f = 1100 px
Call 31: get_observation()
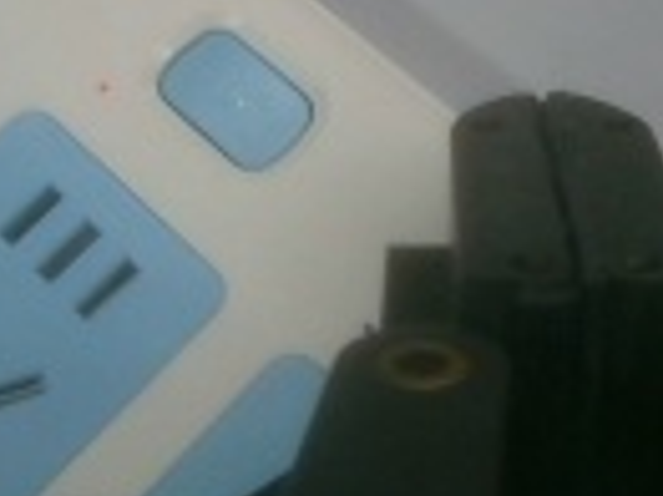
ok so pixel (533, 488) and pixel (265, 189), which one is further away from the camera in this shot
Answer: pixel (265, 189)
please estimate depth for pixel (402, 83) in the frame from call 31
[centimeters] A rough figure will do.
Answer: 13
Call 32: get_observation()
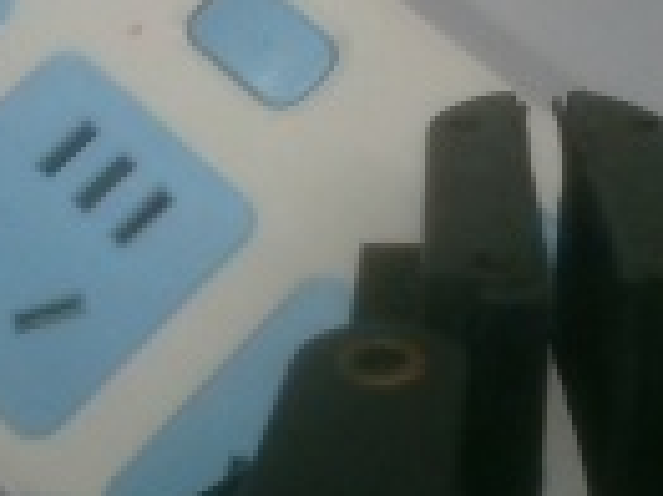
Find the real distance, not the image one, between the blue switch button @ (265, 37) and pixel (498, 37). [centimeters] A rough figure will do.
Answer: 4
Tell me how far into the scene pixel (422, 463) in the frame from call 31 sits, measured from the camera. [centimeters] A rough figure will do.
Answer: 6
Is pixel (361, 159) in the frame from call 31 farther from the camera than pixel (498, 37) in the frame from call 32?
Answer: no
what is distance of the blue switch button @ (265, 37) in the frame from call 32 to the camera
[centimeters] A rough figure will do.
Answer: 13
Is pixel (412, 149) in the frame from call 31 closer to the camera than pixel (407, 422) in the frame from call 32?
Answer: no
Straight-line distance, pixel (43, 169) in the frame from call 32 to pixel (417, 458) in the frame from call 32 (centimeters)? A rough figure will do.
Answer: 8
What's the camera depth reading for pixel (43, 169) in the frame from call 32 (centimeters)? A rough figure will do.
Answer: 13
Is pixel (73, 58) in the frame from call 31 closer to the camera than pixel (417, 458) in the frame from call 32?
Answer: no
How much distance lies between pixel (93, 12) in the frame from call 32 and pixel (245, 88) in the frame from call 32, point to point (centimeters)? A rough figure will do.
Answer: 2
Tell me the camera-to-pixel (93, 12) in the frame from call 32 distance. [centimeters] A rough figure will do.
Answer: 14
